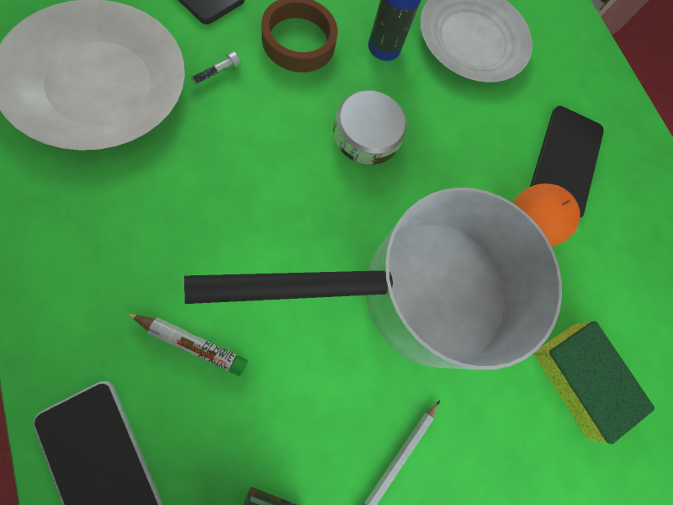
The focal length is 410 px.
1. Say which is more distant from the camera: the phone at (569, 154) or the sponge at (594, 382).
phone
2. i need the depth for the plate at (88, 74)
(Unit: cm) Digits only.
46.7
3. What's the z-distance of the pot at (442, 283) from the camera? (Unit: cm) Digits only.
46.0
4. I want to know how far pixel (75, 453) is from the camera. (Unit: cm) Digits only.
36.0
